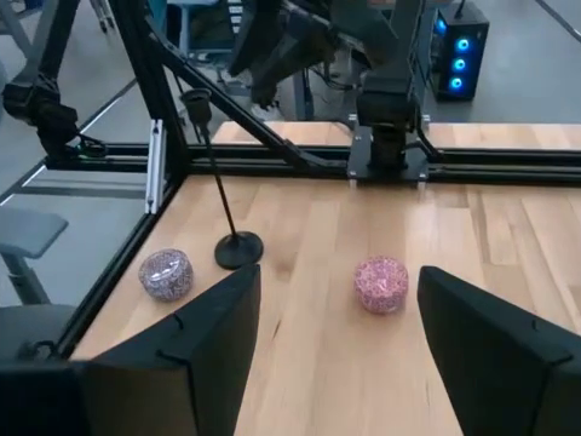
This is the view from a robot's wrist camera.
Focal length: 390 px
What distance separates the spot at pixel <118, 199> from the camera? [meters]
2.069 m
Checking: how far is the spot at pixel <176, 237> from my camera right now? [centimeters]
58.6 cm
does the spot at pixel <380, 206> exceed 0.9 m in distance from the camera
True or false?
false
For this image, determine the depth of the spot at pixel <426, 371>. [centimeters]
39.0 cm
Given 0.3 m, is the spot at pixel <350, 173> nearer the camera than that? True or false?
false
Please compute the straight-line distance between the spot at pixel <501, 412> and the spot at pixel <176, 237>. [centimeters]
55.7 cm
